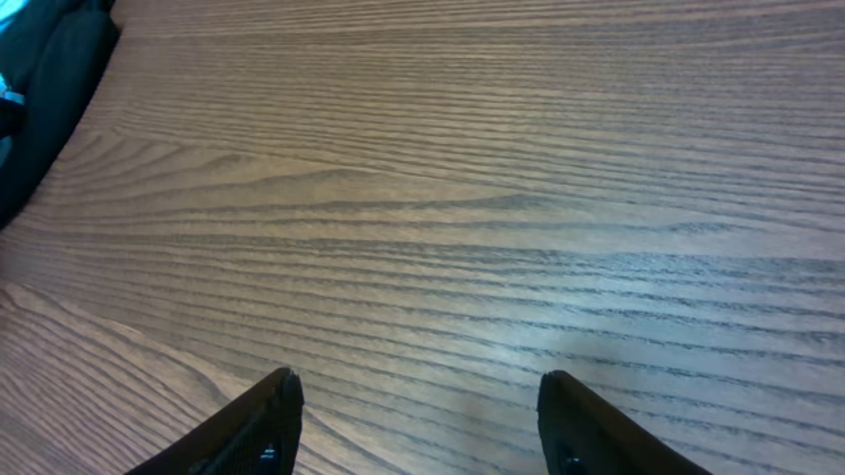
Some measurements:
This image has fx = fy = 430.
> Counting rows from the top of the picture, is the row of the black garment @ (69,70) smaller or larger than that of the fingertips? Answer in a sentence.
The row number is smaller for the black garment @ (69,70).
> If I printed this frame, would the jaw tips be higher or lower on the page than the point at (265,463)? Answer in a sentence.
In the frame, the jaw tips appear higher than the point at (265,463).
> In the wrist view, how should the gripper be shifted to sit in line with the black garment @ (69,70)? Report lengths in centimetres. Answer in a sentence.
Getting the TCP in line with the black garment @ (69,70) takes 28.8 cm to the left and 5.0 cm up.
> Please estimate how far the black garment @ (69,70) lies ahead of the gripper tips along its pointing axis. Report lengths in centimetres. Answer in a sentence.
The approach-axis offset between the TCP and the black garment @ (69,70) is 29.8 cm.
